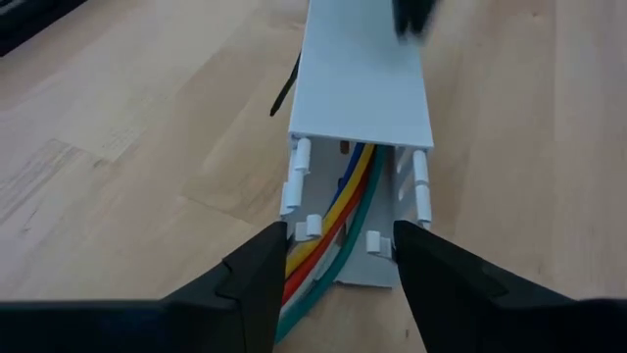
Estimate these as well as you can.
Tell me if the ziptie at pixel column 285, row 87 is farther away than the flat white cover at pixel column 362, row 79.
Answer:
Yes.
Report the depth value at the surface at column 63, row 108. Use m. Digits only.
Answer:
0.183
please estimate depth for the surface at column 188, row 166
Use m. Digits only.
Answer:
0.163
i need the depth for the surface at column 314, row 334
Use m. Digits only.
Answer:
0.124
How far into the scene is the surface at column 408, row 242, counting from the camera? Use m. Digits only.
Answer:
0.094
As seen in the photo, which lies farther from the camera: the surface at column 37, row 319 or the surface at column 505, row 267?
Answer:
surface at column 505, row 267
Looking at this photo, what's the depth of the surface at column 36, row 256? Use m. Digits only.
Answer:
0.138
